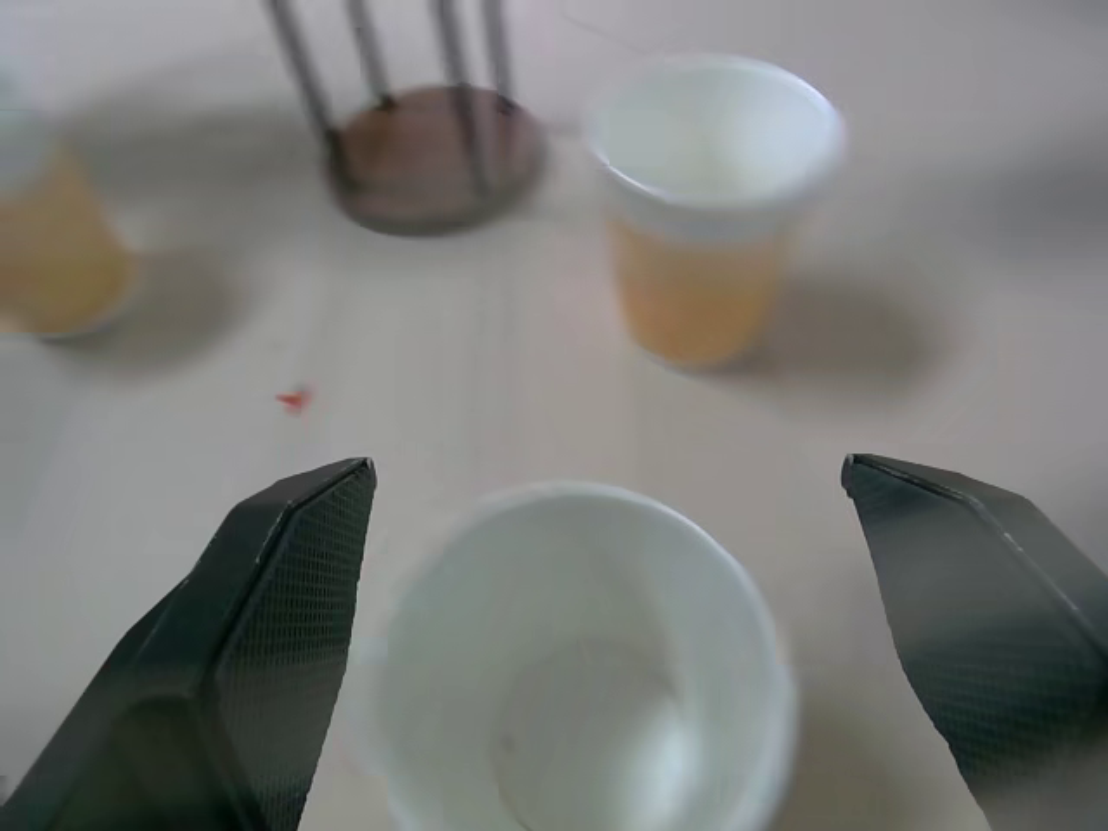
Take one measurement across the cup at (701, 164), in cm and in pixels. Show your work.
Physical size: about 9.7 cm
Edge pixels: (628, 324), (750, 58)
Apparent size = sqrt((750 - 628)^2 + (324 - 58)^2) = 293 px
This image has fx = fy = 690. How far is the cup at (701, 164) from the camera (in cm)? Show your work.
Distance = focal length * physical size / apparent size = 690 * 9.7 / 293 = 22.8 cm
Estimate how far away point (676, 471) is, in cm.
22.9
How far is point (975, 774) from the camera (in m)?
0.072
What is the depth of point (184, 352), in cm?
27.8
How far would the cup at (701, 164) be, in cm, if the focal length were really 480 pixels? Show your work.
Distance = focal length * physical size / apparent size = 480 * 9.7 / 293 = 15.9 cm
